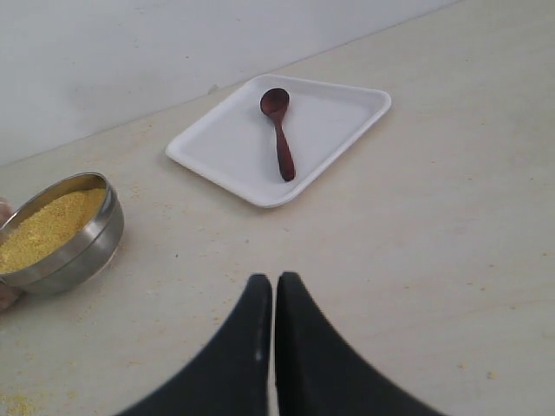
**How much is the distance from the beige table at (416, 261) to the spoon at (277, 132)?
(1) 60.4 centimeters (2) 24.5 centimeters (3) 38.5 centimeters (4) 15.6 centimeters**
(2)

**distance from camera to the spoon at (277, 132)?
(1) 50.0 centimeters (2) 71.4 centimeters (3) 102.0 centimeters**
(1)

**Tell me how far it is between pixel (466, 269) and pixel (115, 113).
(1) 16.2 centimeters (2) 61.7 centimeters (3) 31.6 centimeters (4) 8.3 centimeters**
(2)

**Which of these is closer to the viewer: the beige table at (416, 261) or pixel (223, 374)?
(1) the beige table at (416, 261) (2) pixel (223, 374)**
(2)

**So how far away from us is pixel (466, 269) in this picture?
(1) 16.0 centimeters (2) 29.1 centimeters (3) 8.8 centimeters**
(2)

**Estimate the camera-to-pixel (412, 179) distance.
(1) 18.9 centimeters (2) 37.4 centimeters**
(2)

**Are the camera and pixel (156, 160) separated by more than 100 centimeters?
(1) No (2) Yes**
(1)

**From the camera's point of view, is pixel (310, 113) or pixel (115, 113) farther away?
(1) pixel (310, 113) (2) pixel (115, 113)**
(2)

